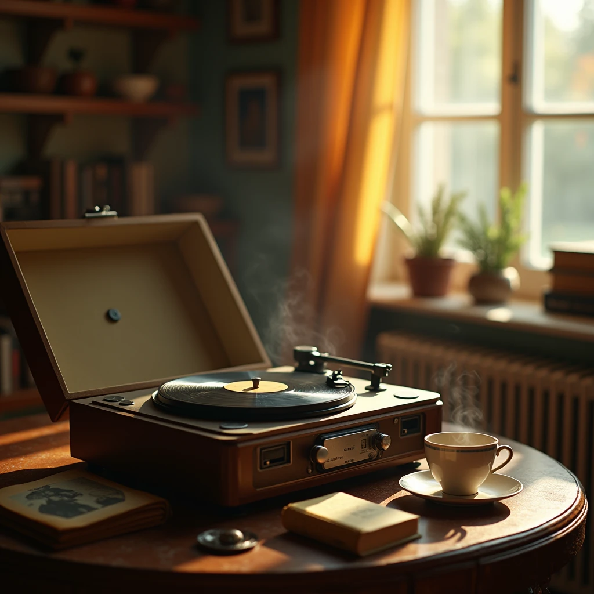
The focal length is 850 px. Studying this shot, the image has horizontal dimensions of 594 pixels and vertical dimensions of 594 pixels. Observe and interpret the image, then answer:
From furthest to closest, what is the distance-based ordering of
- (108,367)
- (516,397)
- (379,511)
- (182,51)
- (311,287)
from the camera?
(182,51)
(311,287)
(516,397)
(108,367)
(379,511)

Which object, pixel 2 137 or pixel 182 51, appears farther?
pixel 182 51

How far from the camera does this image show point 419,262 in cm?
267

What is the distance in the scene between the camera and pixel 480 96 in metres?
2.74

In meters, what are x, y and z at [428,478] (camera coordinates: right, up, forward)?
(0.20, -0.27, 1.28)

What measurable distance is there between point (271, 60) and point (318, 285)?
878mm

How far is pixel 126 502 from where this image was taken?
1.12 metres

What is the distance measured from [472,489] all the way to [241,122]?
2.23 m

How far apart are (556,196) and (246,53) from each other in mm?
1277

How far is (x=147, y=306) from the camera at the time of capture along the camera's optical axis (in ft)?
5.35

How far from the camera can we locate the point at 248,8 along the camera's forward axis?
3082mm

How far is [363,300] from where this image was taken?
8.90 feet

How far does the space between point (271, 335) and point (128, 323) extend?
1.50m

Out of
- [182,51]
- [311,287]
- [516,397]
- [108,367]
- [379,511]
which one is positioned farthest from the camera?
[182,51]

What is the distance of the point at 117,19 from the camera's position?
288 cm

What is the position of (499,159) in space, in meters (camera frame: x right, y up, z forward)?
(0.63, 0.43, 2.65)

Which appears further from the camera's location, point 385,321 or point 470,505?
point 385,321

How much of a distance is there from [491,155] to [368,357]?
78 cm

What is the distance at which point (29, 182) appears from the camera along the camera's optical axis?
2709 mm

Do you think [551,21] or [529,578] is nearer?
[529,578]

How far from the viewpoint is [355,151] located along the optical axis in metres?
2.65

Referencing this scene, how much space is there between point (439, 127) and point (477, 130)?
0.57 feet

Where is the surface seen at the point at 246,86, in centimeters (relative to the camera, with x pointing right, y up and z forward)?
(-19, 78, 313)
